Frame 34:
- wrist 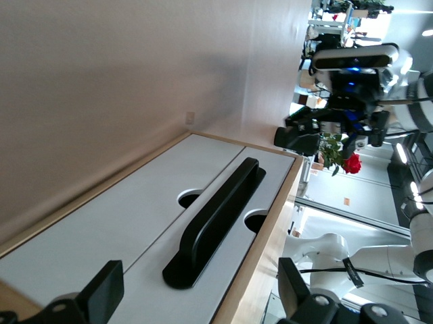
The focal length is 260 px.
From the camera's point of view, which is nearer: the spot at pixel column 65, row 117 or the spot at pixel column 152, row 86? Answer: The spot at pixel column 65, row 117.
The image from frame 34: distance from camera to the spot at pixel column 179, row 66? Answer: 40.3 centimetres.
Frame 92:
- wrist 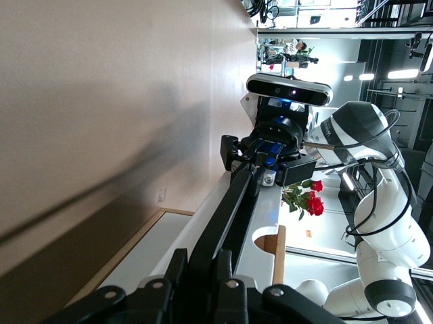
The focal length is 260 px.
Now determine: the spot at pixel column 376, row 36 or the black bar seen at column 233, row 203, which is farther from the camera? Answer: The spot at pixel column 376, row 36.
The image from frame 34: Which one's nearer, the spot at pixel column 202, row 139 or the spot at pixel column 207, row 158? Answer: The spot at pixel column 207, row 158.
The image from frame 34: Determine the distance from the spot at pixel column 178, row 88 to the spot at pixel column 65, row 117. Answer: 19.8 centimetres.
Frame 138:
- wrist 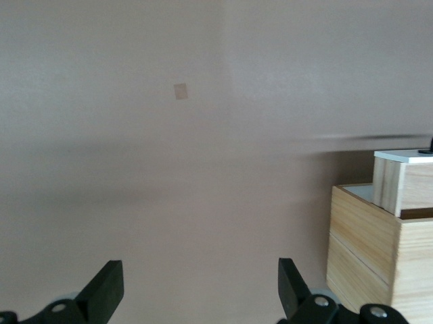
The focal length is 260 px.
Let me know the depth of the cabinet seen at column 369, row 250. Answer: 47.1 centimetres.
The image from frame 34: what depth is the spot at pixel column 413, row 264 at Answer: 63.3 centimetres.
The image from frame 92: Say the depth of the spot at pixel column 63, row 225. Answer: 24.4 centimetres.
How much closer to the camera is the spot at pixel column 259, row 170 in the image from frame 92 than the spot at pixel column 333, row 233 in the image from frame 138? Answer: 30.6 centimetres.
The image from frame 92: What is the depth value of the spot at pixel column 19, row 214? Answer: 20.0 centimetres.
